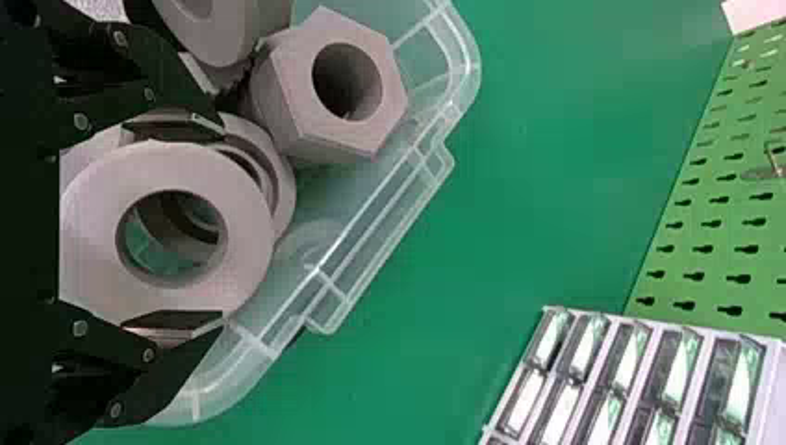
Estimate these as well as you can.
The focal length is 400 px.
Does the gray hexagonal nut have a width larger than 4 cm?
Yes
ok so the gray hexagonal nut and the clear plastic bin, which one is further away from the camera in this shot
gray hexagonal nut
